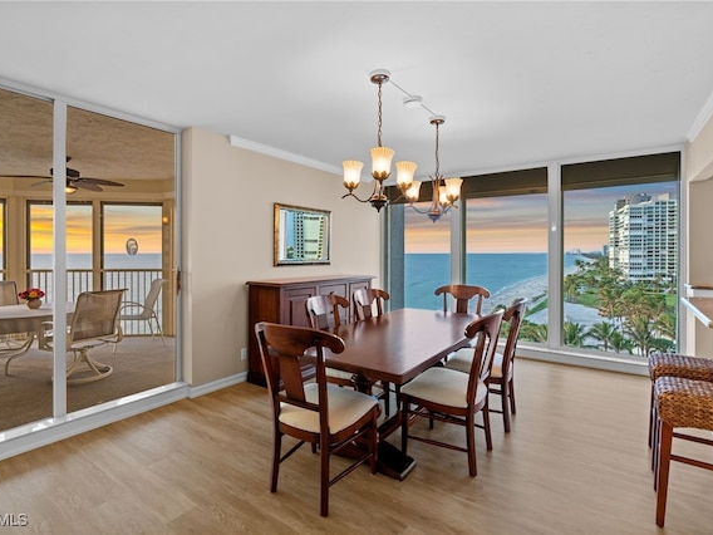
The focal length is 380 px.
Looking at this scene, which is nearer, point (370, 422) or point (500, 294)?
point (370, 422)

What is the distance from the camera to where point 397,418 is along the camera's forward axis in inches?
106

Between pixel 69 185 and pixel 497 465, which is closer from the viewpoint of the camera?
pixel 497 465

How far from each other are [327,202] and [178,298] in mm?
2317

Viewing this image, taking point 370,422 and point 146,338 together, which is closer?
point 370,422

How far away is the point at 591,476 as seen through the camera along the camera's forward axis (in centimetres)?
233

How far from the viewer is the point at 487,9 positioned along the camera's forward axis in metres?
1.84

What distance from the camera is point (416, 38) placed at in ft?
6.79

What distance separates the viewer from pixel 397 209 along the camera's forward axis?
6.31 metres

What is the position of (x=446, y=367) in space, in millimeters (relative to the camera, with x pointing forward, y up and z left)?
(3101, -797, -713)

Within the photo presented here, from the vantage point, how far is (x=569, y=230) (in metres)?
4.89

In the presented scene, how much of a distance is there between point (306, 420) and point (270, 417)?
1.23 m

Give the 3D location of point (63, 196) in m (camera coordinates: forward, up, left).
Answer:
(2.75, 0.52, 2.16)

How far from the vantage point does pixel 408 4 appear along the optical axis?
70.4 inches

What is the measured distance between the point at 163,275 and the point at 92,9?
2.74m

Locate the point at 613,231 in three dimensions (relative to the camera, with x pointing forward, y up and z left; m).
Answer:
(4.67, 0.42, -3.03)

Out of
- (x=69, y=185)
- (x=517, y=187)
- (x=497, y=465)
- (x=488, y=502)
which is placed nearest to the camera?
(x=488, y=502)

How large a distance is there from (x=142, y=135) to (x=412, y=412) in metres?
3.50

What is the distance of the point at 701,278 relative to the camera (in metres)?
3.85

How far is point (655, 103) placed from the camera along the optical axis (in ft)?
9.98

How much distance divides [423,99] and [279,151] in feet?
6.48

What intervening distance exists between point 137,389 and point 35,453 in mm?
1045

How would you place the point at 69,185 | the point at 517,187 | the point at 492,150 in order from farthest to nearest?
the point at 517,187 → the point at 492,150 → the point at 69,185
